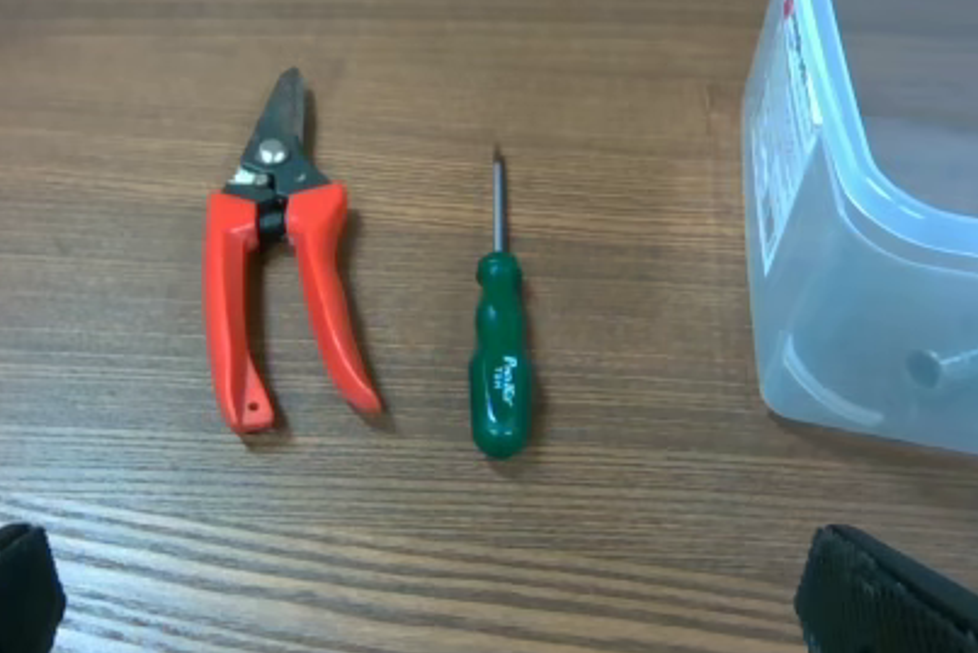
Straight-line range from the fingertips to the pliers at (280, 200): 209 mm.
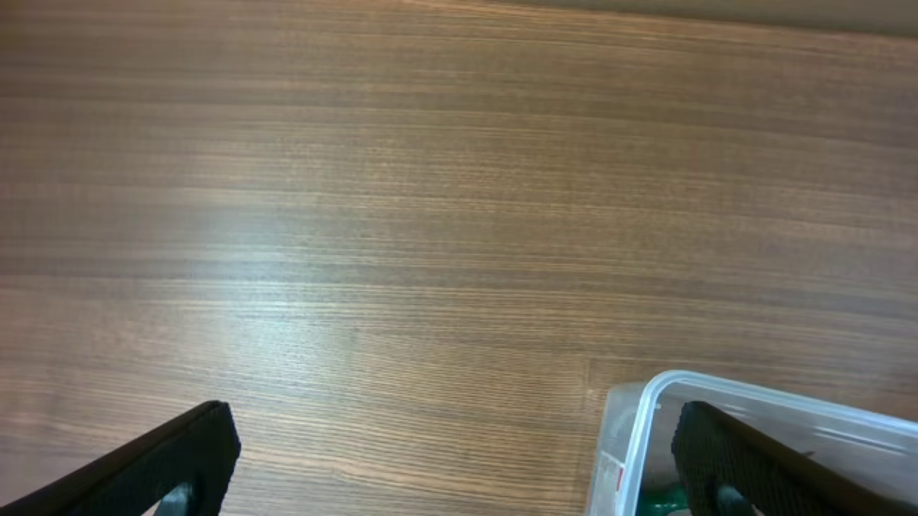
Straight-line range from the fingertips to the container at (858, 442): 352 mm.
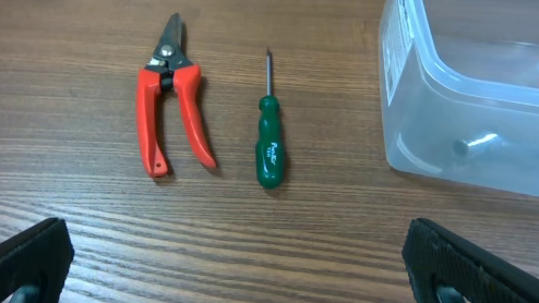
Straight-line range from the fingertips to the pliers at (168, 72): 209 mm.
